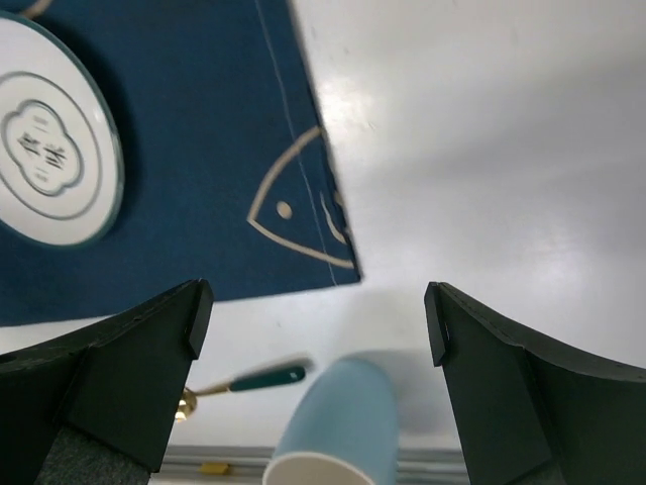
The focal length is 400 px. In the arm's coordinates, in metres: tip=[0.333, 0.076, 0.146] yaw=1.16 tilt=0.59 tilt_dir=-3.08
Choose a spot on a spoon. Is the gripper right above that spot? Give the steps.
Spoon: pixel (286, 373)
Where the gripper would land: (382, 203)
Gap right in the picture ≈ -0.074 m
Gap up in the picture ≈ -0.150 m
Picture right, in the arm's axes = (cos(yaw), sin(yaw)) = (cos(1.16), sin(1.16)) = (0.399, 0.917)
Picture up, in the arm's axes = (-sin(yaw), cos(yaw)) = (-0.917, 0.399)
Move = gap right × picture right + gap up × picture up = -0.074 × (0.399, 0.917) + (-0.150) × (-0.917, 0.399) = (0.108, -0.128) m
Target = tip + move = (0.333, 0.076) + (0.108, -0.128) = (0.441, -0.052) m
Distance to move = √(0.108² + (-0.128)²) = 0.167 m
Lined up (within 0.02 m)? 0.167 ≥ 0.02, so no
